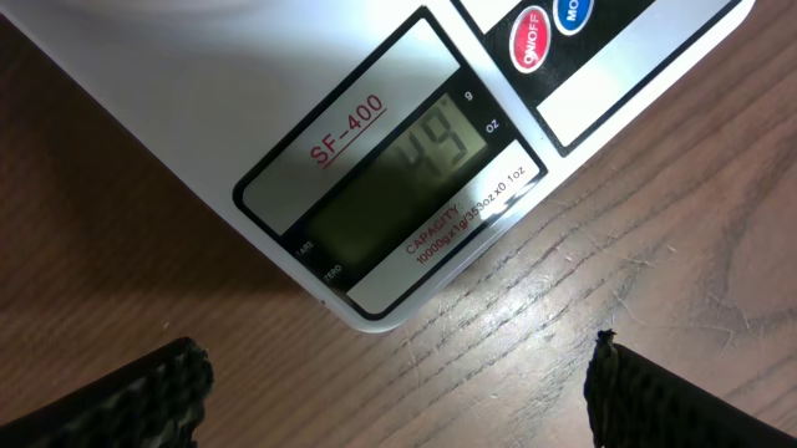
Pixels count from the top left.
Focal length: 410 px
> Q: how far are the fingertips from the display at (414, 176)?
49 mm
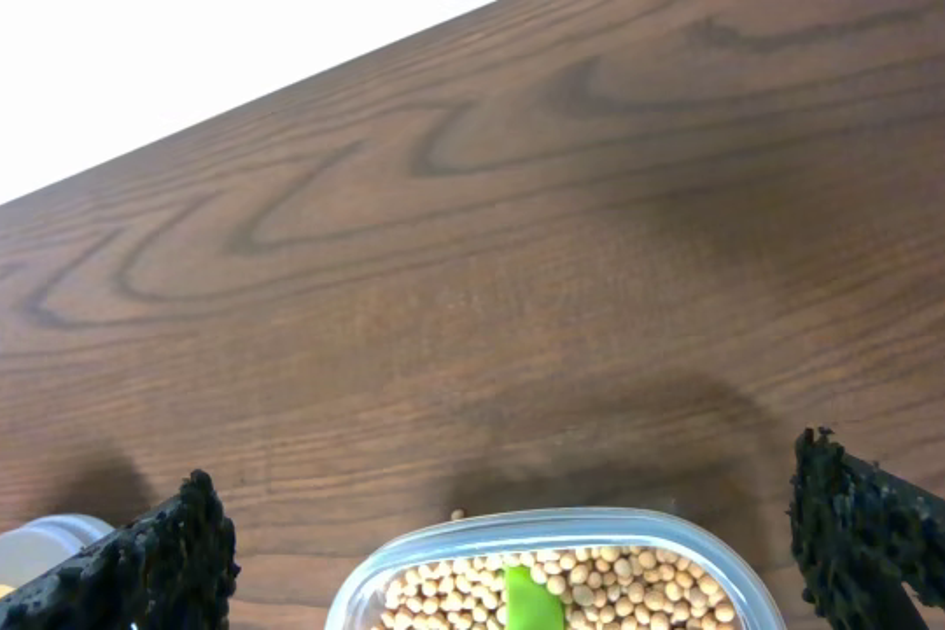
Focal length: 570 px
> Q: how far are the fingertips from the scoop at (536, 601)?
143 mm
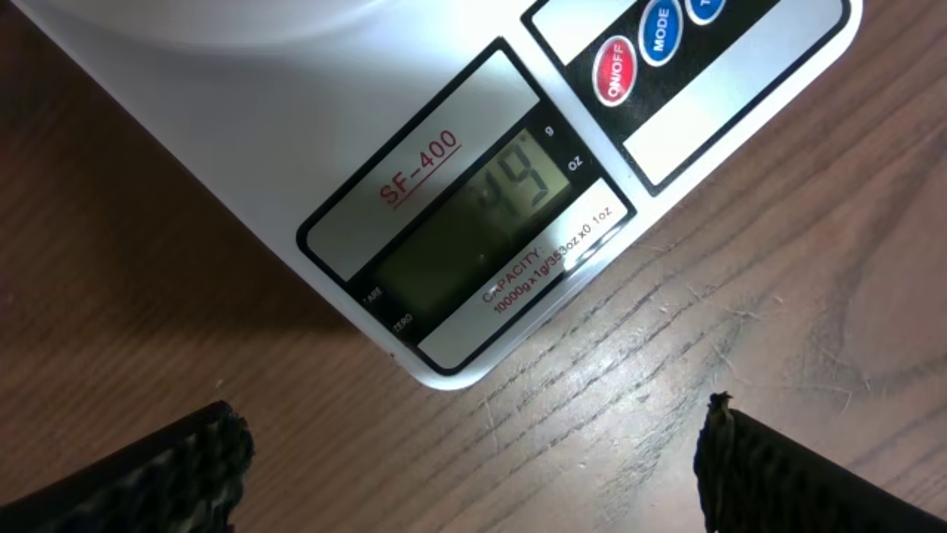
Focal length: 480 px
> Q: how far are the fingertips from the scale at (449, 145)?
65 mm
